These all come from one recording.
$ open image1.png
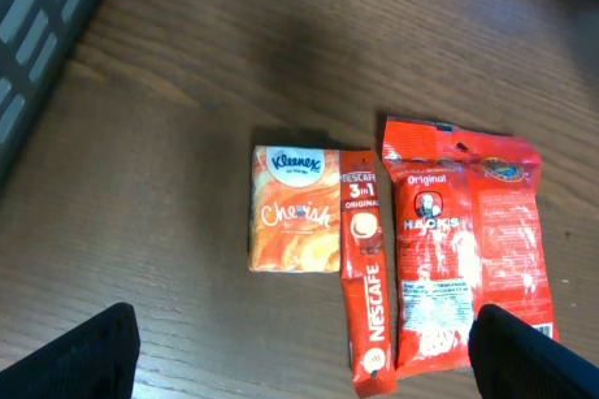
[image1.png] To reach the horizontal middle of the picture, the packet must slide left.
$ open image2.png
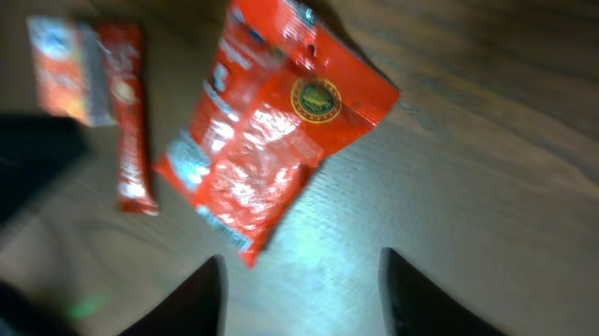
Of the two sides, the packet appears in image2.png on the left.
